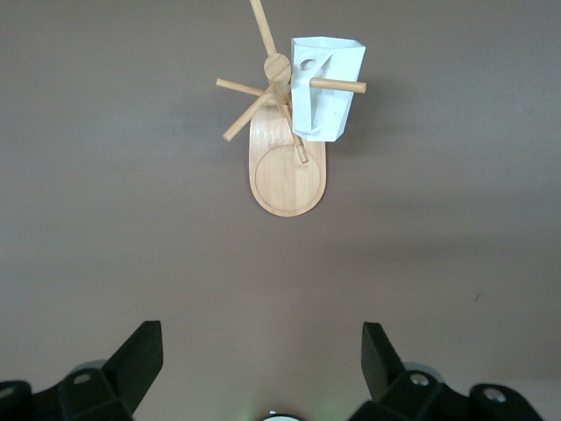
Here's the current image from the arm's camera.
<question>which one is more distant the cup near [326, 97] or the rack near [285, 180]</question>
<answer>The rack</answer>
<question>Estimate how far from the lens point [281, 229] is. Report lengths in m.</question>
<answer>Roughly 0.637m</answer>
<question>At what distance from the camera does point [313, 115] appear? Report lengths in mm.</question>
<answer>Roughly 392mm</answer>
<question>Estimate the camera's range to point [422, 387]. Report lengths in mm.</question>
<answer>Roughly 101mm</answer>
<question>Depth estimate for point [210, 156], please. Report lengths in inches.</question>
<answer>Roughly 24.4in</answer>
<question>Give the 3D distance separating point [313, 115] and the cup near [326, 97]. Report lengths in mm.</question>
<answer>Roughly 25mm</answer>
